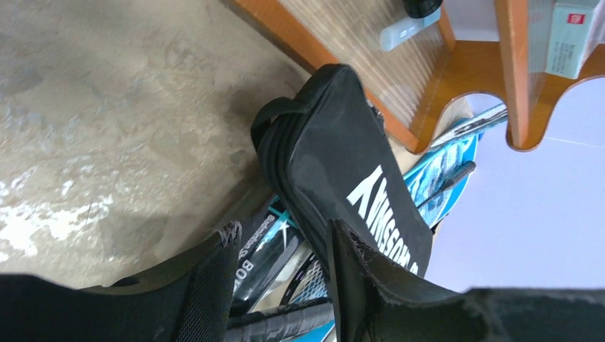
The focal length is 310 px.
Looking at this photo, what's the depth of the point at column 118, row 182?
Depth: 19.3 cm.

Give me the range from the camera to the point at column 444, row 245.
Looks like 87.5 cm.

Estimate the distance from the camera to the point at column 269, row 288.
Somewhere near 24.3 cm.

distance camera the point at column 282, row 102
Depth: 17.3 cm.

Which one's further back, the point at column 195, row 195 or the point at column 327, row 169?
It would be the point at column 195, row 195.

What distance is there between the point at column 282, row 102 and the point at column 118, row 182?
That's roughly 11.8 cm.

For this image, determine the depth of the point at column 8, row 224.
I'd say 15.9 cm.

